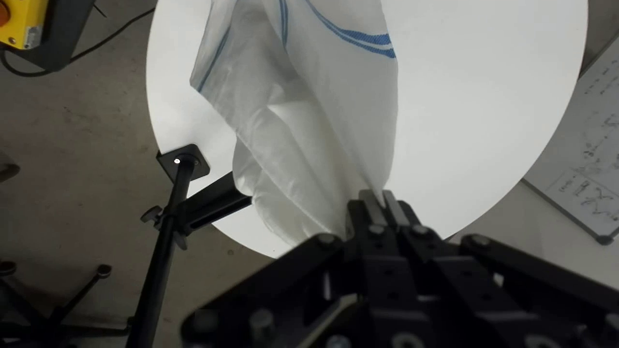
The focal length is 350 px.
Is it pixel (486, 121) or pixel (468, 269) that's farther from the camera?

pixel (486, 121)

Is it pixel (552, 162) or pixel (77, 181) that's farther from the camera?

pixel (552, 162)

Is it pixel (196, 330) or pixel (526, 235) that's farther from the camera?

pixel (526, 235)

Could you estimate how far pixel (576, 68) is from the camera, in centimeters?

76.5

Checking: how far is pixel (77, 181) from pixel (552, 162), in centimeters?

224.9

